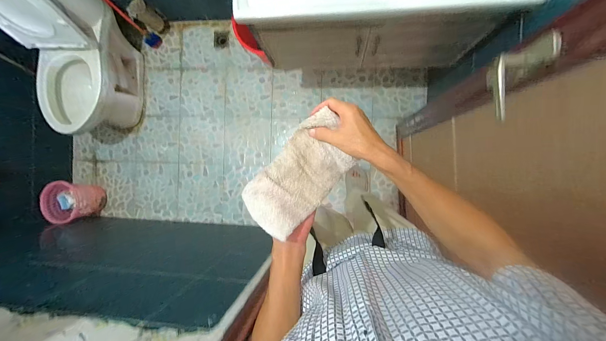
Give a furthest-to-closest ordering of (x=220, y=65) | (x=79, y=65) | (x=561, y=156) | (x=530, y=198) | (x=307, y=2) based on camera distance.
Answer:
(x=220, y=65), (x=79, y=65), (x=307, y=2), (x=530, y=198), (x=561, y=156)

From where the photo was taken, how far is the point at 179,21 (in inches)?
62.12

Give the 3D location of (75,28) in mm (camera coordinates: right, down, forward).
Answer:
(-1025, -639, 1157)

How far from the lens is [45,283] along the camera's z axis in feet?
2.390

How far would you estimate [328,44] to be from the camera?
4.719ft

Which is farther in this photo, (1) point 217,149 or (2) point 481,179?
(1) point 217,149

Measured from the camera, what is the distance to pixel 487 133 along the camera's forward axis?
0.624 metres

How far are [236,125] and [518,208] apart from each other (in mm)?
1406

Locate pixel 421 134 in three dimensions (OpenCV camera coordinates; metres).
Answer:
(0.503, -0.153, 1.086)

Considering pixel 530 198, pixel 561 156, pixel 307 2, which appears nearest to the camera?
pixel 561 156

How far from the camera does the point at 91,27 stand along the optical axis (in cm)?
124.2

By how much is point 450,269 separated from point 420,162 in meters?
0.827

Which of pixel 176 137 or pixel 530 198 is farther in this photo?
pixel 176 137

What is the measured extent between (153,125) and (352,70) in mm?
1298

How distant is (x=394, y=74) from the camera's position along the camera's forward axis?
144.3 centimetres

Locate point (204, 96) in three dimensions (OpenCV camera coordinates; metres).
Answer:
(-0.617, -0.464, 1.602)

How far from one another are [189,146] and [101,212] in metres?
0.735

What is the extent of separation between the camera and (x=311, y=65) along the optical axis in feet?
4.896

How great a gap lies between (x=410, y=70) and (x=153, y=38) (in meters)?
1.556

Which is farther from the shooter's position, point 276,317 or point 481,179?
point 481,179

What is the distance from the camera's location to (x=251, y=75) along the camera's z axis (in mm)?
1570

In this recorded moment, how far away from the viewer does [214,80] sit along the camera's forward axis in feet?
5.237

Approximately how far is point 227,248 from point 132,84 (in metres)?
1.190
